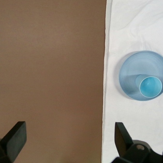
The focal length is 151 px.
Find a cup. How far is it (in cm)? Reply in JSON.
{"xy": [149, 86], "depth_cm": 55.6}
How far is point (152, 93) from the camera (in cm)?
53.9
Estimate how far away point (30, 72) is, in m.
0.625
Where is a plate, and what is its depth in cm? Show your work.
Pixel: (141, 61)
Edges: (144, 50), (144, 100)
Span in the image = 100 − 50 = 50 px
Real span ≈ 19.6 cm
Depth = focal length × real span / span in the image = 151 × 19.6 / 50 = 59.2 cm
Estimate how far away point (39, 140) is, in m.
0.671
